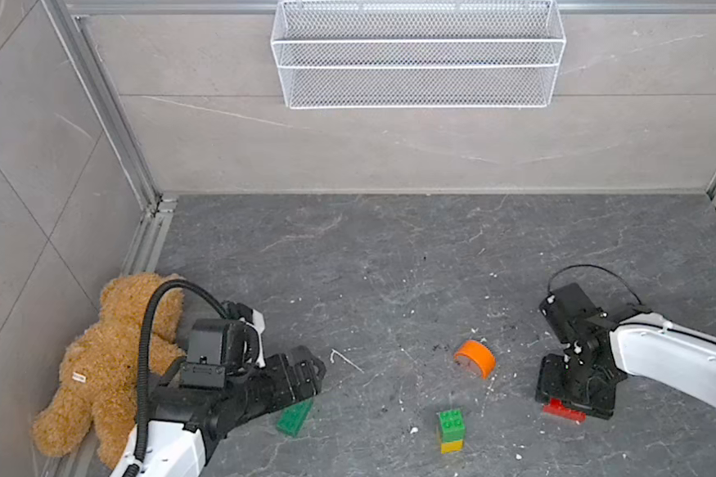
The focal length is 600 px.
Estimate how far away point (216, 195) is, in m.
1.247
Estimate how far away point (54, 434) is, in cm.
89.0
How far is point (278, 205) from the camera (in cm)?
122.0
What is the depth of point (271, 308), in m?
1.061
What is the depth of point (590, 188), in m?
1.262
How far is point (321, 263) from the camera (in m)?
1.126
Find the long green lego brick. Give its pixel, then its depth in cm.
(291, 420), 90.7 cm
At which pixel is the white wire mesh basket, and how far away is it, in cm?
(322, 63), 95.6 cm
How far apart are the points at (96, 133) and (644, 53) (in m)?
0.982
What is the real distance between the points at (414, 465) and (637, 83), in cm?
76.0
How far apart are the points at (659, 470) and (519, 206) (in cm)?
55.2
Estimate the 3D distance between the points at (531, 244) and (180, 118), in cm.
71.1
